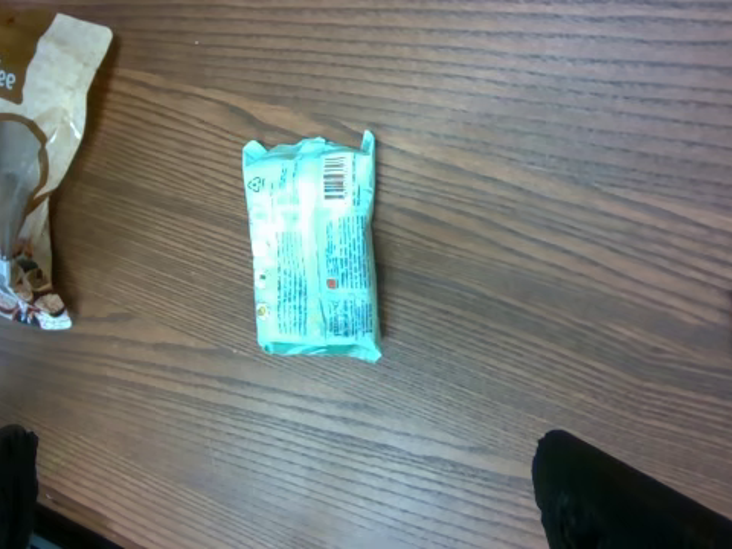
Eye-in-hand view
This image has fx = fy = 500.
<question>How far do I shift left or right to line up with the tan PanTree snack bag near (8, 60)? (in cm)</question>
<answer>left: 18.5</answer>
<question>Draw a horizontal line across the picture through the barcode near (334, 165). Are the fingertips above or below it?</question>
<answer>below</answer>
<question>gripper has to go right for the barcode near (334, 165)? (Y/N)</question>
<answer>Y</answer>
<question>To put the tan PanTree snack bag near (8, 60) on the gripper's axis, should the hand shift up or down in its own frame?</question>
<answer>up</answer>
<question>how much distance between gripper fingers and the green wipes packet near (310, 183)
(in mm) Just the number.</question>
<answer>197</answer>
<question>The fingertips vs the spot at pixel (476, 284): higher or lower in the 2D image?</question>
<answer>lower</answer>
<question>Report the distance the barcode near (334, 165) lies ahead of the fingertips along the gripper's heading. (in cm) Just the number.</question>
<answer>19.6</answer>
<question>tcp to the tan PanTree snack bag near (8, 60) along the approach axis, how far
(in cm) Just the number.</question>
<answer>26.5</answer>
